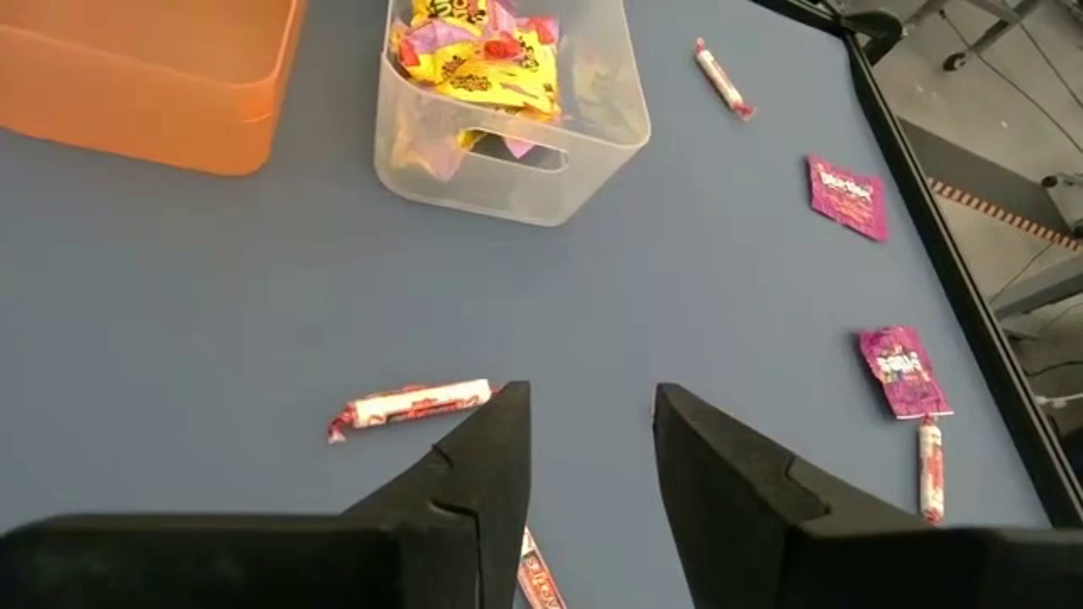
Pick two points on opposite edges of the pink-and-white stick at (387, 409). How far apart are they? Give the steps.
True size ≈ 7.3 cm
Opposite edges: (330, 425), (487, 384)
Apparent size = √((487 − 330)² + (425 − 384)²) = 162 px
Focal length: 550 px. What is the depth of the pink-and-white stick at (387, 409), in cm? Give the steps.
Distance = focal length × true size ÷ apparent size = 550 × 7.3 ÷ 162 = 24.8 cm
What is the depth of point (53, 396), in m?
0.204
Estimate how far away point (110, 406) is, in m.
0.210
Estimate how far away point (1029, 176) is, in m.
3.139
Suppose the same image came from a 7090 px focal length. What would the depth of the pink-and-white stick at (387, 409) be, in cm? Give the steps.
Distance = focal length × true size ÷ apparent size = 7090 × 7.3 ÷ 162 = 319.5 cm
